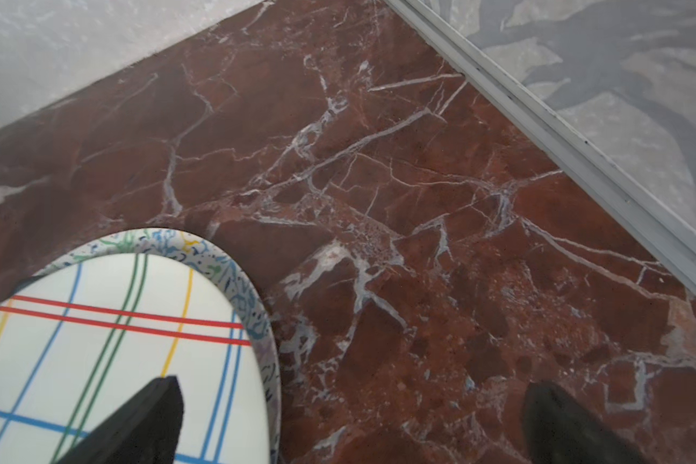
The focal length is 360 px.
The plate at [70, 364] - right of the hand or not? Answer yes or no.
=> no
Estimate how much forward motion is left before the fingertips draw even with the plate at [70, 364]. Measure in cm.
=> 9.7 centimeters
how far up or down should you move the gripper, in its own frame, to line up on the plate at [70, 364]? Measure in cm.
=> 11.0 centimeters down
